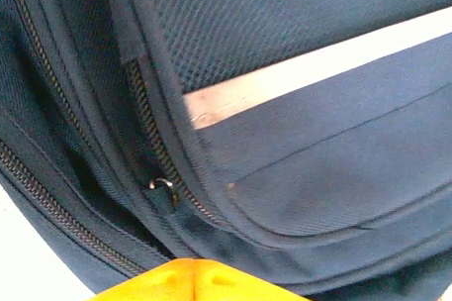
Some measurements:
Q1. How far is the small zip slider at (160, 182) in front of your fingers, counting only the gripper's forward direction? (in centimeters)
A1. 3.2 cm

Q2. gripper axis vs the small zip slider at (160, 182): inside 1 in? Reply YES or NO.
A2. YES

